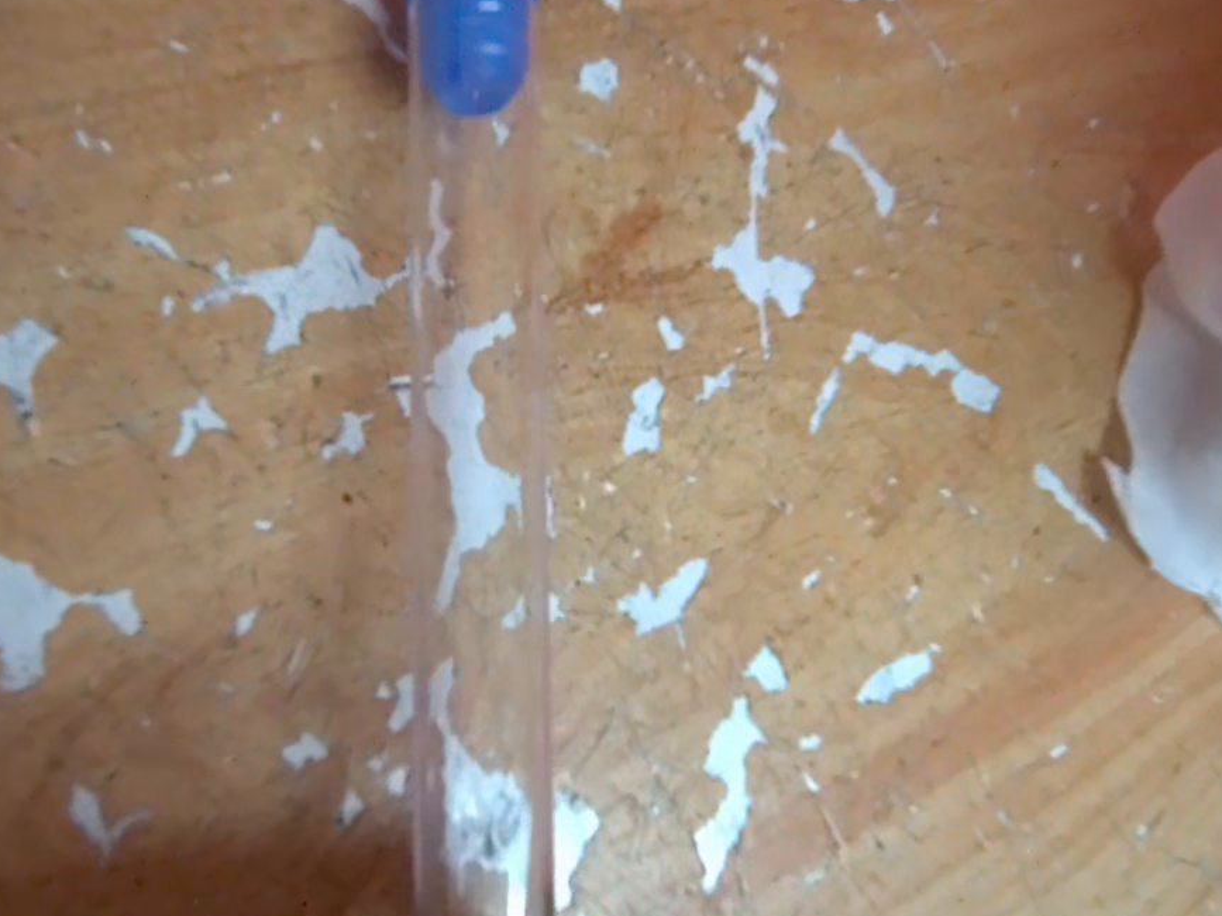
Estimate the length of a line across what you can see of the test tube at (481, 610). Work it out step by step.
Real span ≈ 1.5 cm
Endpoints: (414, 611), (548, 610)
Apparent span = √((548 - 414)² + (611 - 610)²) = 134 px
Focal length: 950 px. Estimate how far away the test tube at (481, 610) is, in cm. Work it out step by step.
Depth = focal length · real span / apparent span = 950 · 1.5 / 134 = 10.6 cm
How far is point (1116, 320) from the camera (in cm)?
16.8
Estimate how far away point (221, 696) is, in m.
0.10
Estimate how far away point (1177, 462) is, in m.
0.17
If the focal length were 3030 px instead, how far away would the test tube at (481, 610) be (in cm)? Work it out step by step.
Depth = focal length · real span / apparent span = 3030 · 1.5 / 134 = 33.9 cm
